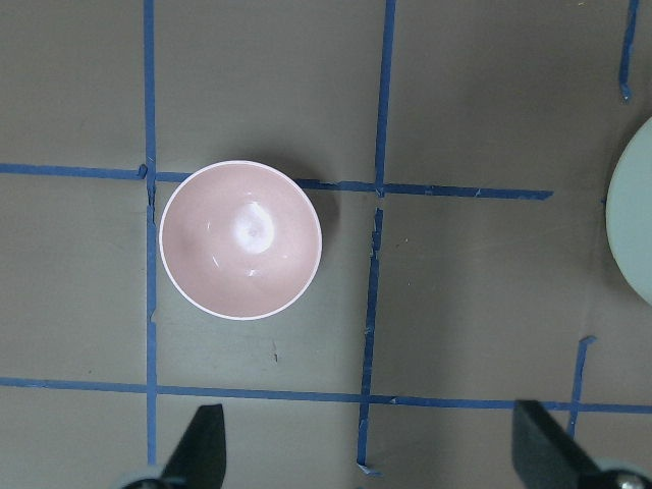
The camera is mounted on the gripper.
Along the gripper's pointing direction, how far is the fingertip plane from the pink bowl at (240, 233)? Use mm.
341
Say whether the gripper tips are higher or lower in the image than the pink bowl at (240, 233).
lower
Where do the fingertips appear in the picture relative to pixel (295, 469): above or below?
above
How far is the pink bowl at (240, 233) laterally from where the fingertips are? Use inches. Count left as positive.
+4.1
